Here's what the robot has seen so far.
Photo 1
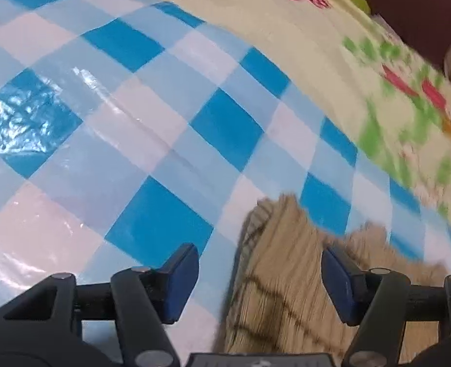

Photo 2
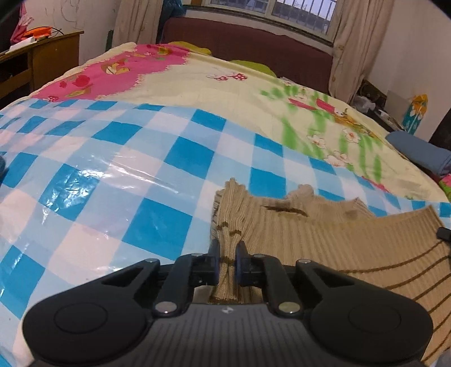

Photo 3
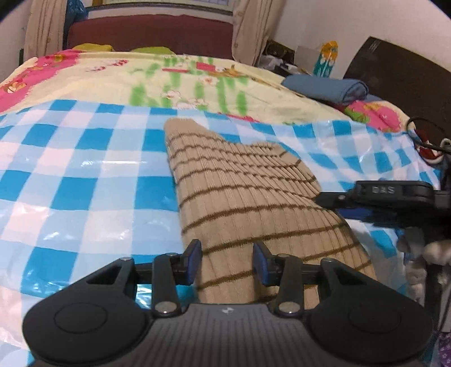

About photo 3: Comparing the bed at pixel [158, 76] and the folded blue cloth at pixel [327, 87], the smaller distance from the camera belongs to the bed.
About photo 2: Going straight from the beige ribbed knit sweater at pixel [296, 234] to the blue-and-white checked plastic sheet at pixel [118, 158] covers 8.6 in.
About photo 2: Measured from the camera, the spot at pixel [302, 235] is 8.2 in away.
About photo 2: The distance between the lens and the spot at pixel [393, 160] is 16.5 in.
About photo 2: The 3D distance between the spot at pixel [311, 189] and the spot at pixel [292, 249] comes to 4.9 in.
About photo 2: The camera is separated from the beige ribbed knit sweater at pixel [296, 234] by 8.2 in.
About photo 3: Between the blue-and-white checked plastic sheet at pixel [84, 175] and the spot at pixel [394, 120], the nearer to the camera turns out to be the blue-and-white checked plastic sheet at pixel [84, 175].
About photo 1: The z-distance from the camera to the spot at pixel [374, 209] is 14.0 in.
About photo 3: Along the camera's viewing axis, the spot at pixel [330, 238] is 7.4 in out.
